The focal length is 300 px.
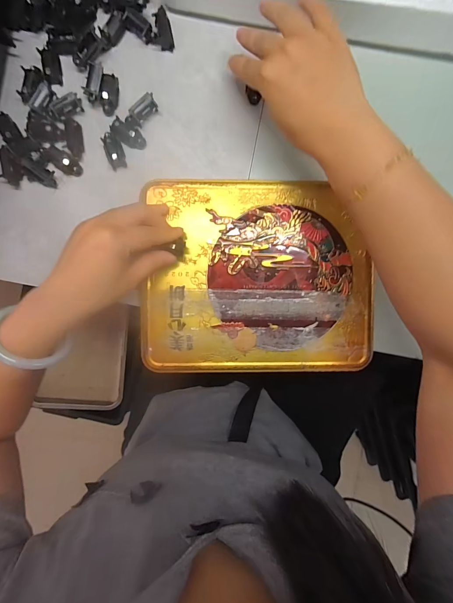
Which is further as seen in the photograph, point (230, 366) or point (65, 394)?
point (65, 394)

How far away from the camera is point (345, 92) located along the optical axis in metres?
0.213

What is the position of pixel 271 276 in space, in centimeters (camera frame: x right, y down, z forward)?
(4.6, -2.5, 30.0)

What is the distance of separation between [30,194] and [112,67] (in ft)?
0.503

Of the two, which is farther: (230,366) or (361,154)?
(230,366)

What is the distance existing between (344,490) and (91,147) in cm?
129.3

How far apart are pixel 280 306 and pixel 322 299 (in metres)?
0.044

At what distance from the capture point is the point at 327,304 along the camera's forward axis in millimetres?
303

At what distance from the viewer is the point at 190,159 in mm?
311

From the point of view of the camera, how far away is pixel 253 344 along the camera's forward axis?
0.995 feet

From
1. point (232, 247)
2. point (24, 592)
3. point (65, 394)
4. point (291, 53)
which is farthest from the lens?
point (65, 394)

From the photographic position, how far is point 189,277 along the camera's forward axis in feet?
0.981

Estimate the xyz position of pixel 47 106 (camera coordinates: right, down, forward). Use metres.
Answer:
(-0.175, -0.191, 0.290)

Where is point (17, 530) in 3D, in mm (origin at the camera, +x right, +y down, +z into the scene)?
(-149, 164, 211)

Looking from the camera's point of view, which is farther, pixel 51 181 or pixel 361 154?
pixel 51 181

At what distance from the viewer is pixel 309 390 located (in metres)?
0.682

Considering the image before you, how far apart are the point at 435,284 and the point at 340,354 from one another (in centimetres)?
12.3

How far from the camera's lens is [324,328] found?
0.307m

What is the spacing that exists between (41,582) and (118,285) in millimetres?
192

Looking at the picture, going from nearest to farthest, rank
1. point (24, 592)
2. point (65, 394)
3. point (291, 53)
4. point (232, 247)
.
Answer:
point (24, 592), point (291, 53), point (232, 247), point (65, 394)

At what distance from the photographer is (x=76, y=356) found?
2.703 feet

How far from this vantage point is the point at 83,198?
0.309 m

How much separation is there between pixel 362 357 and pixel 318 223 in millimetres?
146
